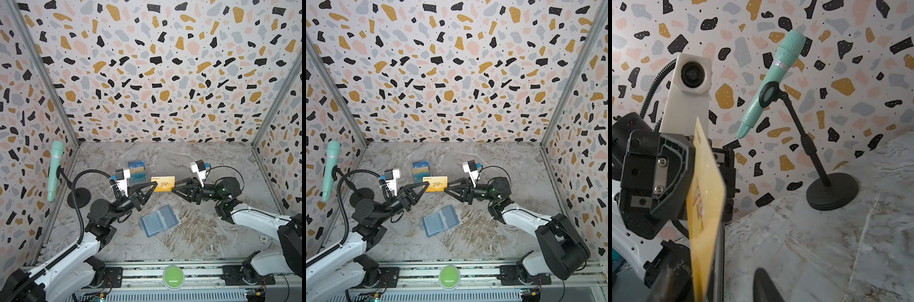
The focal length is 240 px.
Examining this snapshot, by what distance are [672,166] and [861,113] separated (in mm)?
652

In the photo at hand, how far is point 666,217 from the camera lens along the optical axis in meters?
0.17

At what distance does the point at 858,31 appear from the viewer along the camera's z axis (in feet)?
2.21

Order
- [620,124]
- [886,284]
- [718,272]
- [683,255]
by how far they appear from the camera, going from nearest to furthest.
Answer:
[620,124] < [886,284] < [683,255] < [718,272]

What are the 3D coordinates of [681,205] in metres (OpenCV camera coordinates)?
(-0.059, 0.036, 0.164)

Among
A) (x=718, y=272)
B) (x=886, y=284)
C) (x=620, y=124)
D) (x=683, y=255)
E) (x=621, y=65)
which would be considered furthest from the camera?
(x=621, y=65)

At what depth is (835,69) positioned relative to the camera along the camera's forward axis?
693 millimetres

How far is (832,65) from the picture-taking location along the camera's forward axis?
2.262 feet

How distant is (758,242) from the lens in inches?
22.87

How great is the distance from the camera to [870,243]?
0.46 metres

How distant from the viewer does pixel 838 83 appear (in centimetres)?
70.4

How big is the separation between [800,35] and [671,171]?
16.04 inches

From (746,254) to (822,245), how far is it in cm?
17.0

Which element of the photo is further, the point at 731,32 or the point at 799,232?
the point at 731,32

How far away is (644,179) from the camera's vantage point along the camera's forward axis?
196mm

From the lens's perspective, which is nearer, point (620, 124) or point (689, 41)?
point (620, 124)

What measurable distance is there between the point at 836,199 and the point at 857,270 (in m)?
0.16

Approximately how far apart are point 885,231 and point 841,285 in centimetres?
12.2

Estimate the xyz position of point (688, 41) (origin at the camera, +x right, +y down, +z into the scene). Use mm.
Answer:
(-206, -282, 625)

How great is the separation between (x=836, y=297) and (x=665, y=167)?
34.5 cm

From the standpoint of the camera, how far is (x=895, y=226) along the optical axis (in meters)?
0.47

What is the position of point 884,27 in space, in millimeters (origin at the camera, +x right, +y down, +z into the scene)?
(295, -293, 675)

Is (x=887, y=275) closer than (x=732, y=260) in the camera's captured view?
Yes
